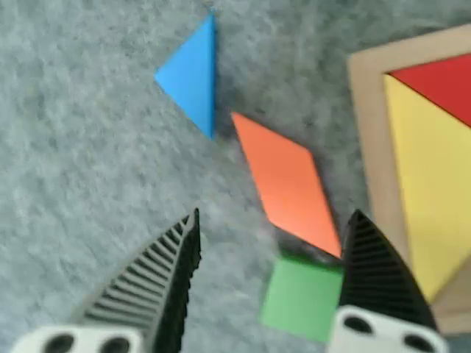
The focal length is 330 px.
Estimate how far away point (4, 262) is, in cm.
16.9
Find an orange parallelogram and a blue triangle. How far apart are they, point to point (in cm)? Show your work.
Orange parallelogram: at (288, 179), depth ≈ 13.6 cm
Blue triangle: at (192, 73), depth ≈ 13.4 cm
Difference across the image ≈ 5.8 cm
Depth difference = 13.6 - 13.4 = 0.2 cm
Distance = √(difference across the image² + depth difference²) = √(5.8² + 0.2²) = 5.8 cm
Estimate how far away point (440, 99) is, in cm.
12.5
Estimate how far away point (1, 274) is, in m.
0.171
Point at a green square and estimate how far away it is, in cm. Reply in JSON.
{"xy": [302, 297], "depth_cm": 14.4}
